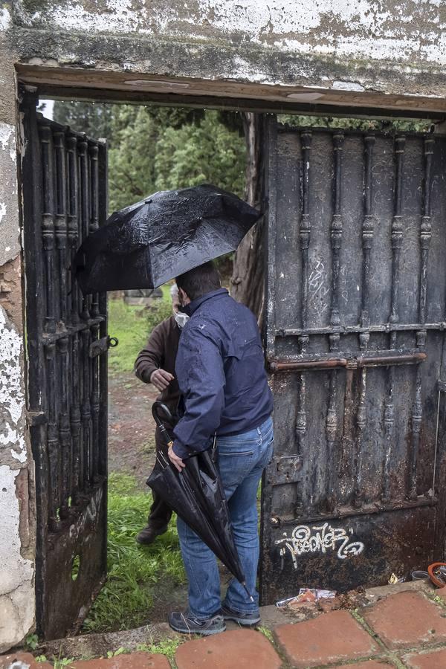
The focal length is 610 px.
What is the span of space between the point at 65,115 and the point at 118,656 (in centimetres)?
2545

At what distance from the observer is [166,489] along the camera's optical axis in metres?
2.81

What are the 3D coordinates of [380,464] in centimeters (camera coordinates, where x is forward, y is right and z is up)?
(368, 95, -78)

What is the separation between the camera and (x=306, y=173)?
328 centimetres

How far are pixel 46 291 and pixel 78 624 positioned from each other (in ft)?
6.27

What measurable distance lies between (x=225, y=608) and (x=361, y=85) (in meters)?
2.66

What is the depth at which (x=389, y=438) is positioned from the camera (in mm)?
3654

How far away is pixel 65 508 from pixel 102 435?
0.61 m

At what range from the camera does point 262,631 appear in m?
2.93

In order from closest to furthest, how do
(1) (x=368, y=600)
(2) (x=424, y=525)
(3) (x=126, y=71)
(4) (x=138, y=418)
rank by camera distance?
(3) (x=126, y=71) < (1) (x=368, y=600) < (2) (x=424, y=525) < (4) (x=138, y=418)

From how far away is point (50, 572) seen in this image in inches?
119

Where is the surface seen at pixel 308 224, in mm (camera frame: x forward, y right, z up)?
(3293, 459, 591)

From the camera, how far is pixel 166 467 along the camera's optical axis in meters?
2.82

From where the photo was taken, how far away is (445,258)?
357cm

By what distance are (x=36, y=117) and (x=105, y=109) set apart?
74.6 ft

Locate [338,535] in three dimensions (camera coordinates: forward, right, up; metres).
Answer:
(3.65, 0.69, -1.20)

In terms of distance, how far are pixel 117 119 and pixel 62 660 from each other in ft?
61.6

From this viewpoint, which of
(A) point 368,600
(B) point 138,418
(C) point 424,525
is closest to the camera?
(A) point 368,600

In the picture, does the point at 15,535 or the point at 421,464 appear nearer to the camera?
the point at 15,535

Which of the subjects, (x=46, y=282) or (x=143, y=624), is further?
(x=143, y=624)

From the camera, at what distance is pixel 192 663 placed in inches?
105

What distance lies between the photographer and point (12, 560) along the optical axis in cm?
276

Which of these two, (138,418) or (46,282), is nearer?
(46,282)
